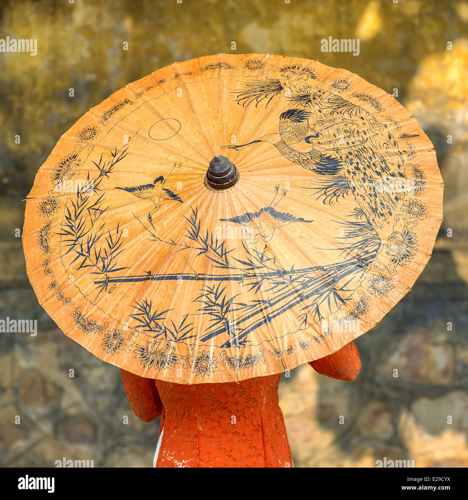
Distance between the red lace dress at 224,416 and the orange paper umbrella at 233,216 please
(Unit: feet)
~1.4 feet
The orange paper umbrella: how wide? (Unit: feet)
~2.7 feet
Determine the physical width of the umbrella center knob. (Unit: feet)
~0.2 feet
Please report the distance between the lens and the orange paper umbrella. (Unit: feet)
~4.6 feet
